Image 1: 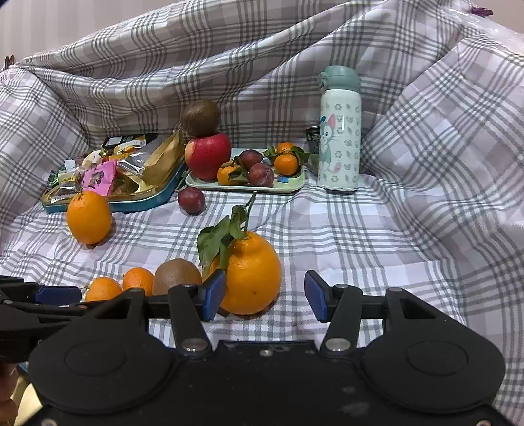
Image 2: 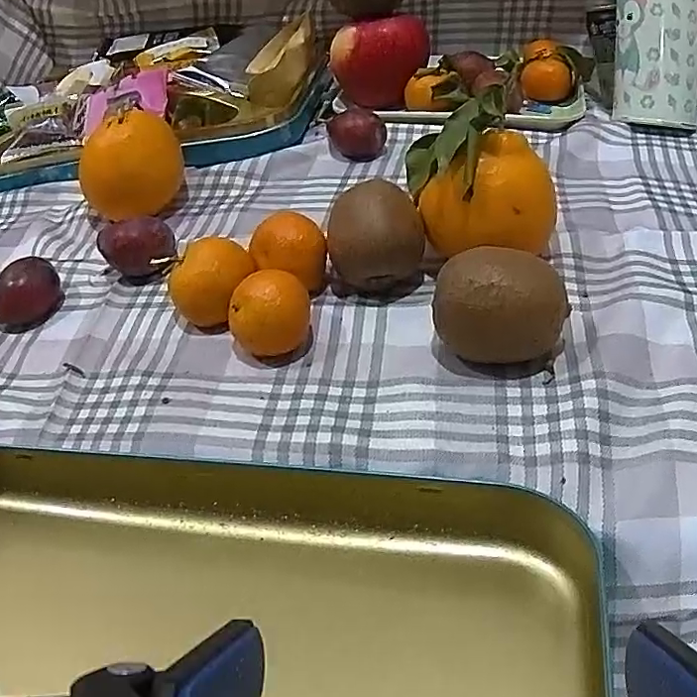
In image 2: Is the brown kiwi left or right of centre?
Right
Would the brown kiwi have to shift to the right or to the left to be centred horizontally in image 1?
Right
